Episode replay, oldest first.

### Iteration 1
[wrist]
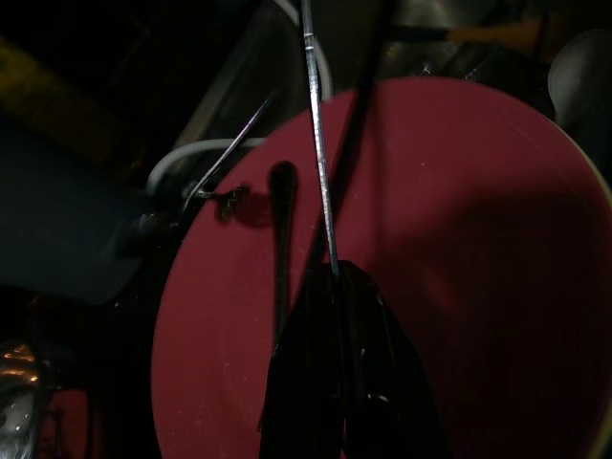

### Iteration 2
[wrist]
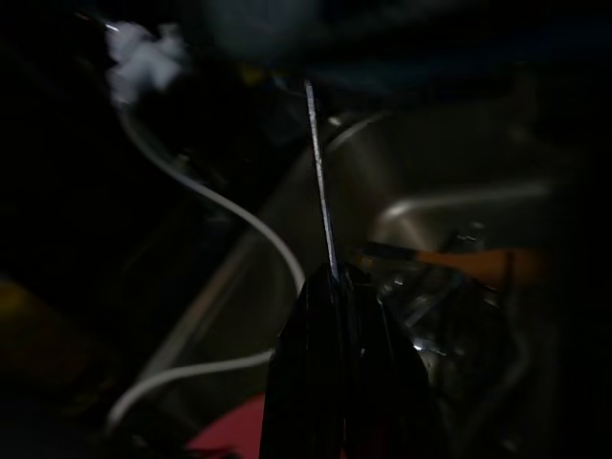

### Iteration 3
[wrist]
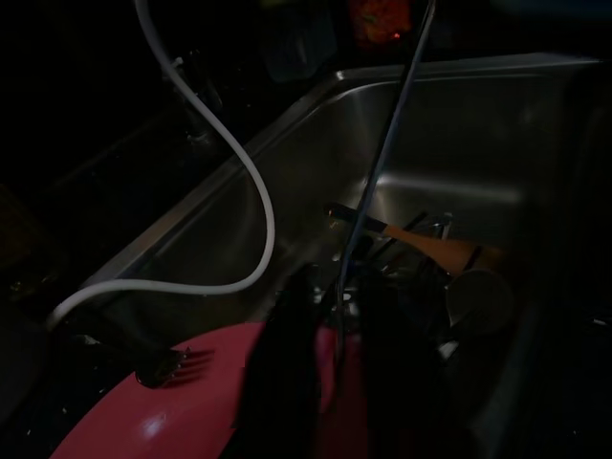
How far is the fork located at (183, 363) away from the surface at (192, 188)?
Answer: 29.9 cm
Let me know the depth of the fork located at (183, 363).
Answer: 23.0 cm
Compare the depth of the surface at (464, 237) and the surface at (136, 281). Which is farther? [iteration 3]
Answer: the surface at (464, 237)
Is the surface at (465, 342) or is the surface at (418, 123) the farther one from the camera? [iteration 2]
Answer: the surface at (418, 123)
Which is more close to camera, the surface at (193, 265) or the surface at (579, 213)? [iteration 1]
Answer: the surface at (579, 213)
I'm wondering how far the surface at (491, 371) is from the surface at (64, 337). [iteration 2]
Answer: 47.3 cm
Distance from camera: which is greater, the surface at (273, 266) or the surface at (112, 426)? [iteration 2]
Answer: the surface at (273, 266)
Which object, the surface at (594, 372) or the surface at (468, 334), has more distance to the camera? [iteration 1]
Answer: the surface at (468, 334)
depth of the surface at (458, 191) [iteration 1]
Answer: 15.9 cm
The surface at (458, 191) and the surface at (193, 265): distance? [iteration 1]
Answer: 15.2 cm
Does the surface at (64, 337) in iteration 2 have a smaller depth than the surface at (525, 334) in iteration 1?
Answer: no
